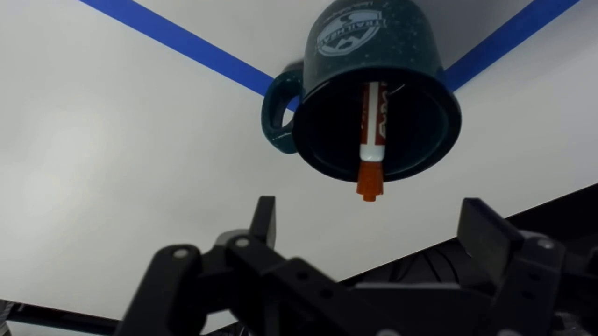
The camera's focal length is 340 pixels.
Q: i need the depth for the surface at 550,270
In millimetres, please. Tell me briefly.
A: The surface at 550,270 is at a depth of 94 mm.
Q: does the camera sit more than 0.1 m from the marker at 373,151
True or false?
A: true
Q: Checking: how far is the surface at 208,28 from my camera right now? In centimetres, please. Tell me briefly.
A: The surface at 208,28 is at a depth of 26.6 cm.
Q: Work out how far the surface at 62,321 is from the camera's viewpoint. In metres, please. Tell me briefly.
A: The surface at 62,321 lies at roughly 1.162 m from the camera.
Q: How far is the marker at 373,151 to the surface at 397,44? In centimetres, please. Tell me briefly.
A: distance from the marker at 373,151 to the surface at 397,44 is roughly 7.1 cm
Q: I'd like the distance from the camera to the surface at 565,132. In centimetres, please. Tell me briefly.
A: The surface at 565,132 sits 33.7 cm from the camera.
